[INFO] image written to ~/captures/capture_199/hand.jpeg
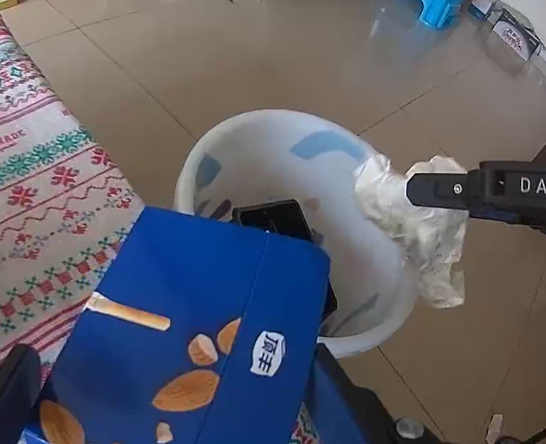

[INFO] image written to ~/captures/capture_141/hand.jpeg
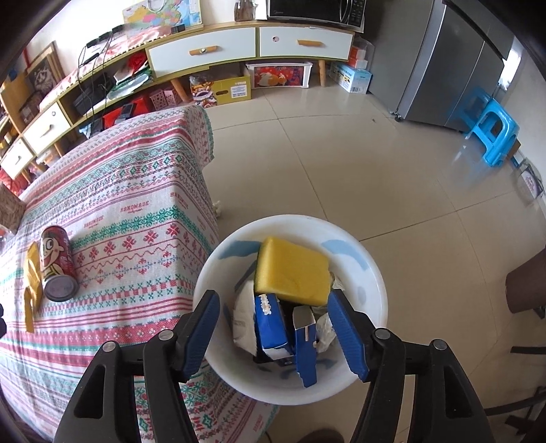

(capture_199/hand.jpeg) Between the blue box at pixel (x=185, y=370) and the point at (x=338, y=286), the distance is 30.3 centimetres.
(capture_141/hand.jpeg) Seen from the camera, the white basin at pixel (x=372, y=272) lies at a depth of 19.0 centimetres.
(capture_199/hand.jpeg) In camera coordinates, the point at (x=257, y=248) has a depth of 13.1 centimetres.
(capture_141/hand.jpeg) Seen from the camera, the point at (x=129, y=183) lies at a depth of 22.5 centimetres.
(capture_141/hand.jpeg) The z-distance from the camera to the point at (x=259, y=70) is 79.6 centimetres.
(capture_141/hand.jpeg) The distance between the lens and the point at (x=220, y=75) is 81.5 centimetres.
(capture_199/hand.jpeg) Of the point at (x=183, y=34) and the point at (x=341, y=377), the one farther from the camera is the point at (x=183, y=34).
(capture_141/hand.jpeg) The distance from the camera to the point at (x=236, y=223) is 56.6 centimetres.
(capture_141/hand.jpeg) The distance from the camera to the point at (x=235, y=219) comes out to 57.1 centimetres.
